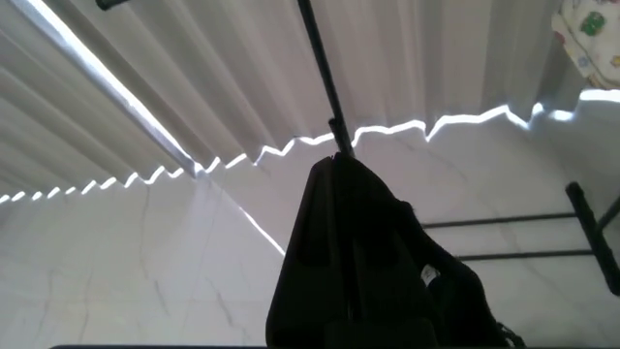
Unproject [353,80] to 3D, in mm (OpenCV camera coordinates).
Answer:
(192, -409, 1337)

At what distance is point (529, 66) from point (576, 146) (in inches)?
15.00

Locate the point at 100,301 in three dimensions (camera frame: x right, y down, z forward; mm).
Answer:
(-1034, 617, 1544)

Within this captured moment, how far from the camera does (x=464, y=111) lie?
56.41 inches

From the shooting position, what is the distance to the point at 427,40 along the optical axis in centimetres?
116.1

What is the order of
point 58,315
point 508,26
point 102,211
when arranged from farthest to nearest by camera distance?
point 102,211 → point 58,315 → point 508,26

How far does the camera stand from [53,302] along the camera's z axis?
1.627m

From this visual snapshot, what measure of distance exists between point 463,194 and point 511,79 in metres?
0.513

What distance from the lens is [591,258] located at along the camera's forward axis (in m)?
1.032

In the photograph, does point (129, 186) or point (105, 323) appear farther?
point (129, 186)

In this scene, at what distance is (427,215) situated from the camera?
1.290 meters

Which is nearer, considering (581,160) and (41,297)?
(581,160)

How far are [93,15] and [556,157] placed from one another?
6.048 ft

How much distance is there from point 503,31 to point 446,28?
7.98 inches

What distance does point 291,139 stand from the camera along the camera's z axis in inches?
66.07

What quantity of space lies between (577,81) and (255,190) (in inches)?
57.69

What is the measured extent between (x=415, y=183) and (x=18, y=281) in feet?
7.372

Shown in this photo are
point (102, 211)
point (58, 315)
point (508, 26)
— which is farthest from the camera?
point (102, 211)

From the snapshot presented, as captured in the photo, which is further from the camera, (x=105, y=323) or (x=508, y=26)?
(x=105, y=323)

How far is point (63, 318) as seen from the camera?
1.554m

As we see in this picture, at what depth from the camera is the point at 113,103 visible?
143.3 centimetres

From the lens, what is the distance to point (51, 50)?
122.9cm

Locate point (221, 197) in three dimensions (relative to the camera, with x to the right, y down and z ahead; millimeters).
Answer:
(-461, 109, 1667)
